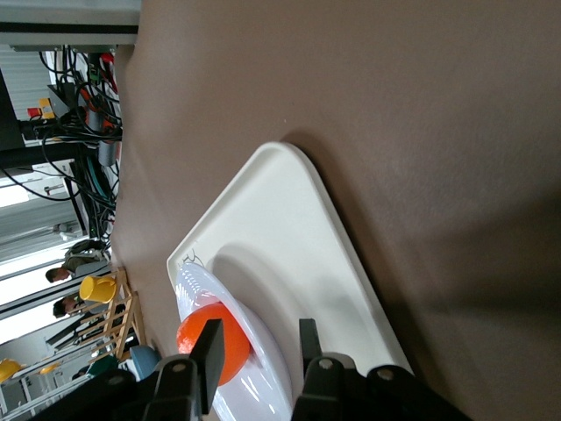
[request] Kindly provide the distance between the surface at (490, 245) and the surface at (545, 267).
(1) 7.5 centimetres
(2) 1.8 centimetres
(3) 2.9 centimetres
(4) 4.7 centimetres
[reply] 2
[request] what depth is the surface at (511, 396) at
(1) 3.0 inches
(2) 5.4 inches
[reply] 2
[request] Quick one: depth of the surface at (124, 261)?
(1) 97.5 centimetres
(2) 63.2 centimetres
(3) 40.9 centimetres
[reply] 1
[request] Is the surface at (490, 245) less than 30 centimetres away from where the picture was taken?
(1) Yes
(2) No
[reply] 1
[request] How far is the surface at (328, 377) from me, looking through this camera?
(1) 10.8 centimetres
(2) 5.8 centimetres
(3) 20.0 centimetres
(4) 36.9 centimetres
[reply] 1
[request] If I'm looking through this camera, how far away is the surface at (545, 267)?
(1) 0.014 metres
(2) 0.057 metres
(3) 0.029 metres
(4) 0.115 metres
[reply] 4
